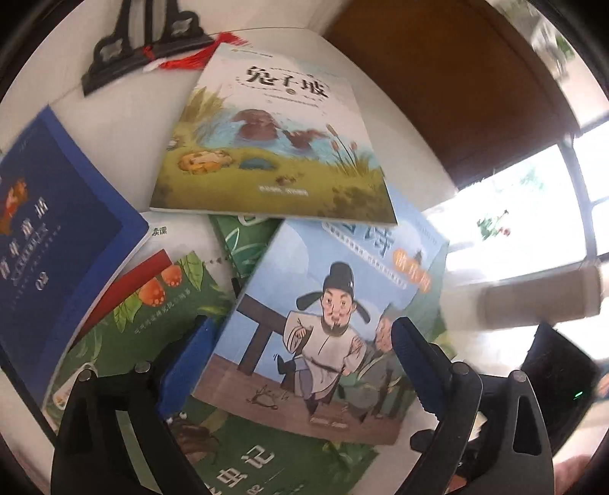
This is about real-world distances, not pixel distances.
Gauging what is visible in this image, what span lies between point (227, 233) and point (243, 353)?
0.245ft

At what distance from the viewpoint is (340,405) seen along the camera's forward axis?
0.14 metres

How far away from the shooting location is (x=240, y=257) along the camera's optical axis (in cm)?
14.4

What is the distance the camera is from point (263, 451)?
11.4 cm

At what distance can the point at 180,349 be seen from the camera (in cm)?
8.2

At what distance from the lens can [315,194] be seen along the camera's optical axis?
6.59 inches

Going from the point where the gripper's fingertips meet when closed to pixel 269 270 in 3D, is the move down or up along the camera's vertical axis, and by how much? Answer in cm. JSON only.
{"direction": "up", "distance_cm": 2.5}

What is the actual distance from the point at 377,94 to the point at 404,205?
0.652ft

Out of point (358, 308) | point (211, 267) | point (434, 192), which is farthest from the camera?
point (434, 192)

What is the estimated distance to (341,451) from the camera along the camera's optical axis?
0.14 m

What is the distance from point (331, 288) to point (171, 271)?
0.10m

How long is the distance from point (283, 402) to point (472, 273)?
0.30 m

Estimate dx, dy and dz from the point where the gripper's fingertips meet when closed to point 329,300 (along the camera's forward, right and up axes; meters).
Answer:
(0.025, 0.018, 0.004)

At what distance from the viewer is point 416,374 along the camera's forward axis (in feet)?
0.27

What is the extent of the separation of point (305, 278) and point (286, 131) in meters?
0.13

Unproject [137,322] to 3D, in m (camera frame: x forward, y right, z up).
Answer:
(0.107, -0.095, -0.039)

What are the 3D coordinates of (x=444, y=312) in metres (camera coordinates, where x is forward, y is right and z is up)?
(0.224, 0.160, -0.064)

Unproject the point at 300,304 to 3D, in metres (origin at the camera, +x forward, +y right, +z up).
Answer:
(0.147, -0.001, -0.031)

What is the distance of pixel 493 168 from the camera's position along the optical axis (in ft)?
0.81

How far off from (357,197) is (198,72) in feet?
0.69

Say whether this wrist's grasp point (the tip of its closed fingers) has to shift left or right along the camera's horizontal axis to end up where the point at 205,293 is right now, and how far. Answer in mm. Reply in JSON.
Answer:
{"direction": "left", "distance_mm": 57}

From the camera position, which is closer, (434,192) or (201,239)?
(201,239)

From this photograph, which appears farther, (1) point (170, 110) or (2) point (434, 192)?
(2) point (434, 192)

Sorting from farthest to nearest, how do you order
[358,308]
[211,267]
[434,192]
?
[434,192] > [358,308] > [211,267]

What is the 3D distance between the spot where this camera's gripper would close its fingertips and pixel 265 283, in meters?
0.03

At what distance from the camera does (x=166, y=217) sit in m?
0.14
